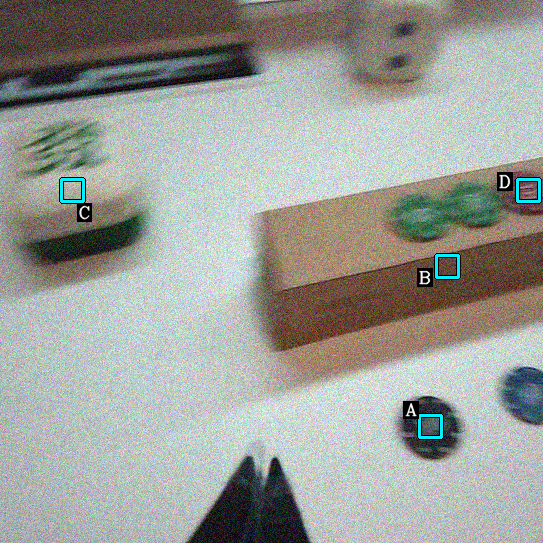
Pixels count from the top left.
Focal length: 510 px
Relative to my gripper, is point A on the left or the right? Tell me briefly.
Point A? right.
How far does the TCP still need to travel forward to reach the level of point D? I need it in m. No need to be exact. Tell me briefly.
0.26 m along the approach axis.
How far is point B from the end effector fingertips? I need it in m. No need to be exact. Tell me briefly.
Estimated at 0.25 m.
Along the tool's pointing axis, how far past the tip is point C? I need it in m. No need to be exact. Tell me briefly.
Approximately 0.26 m.
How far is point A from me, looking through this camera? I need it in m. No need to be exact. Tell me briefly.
Depth: 0.32 m.
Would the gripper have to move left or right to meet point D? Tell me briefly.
The answer is right.
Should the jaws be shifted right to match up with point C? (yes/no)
No
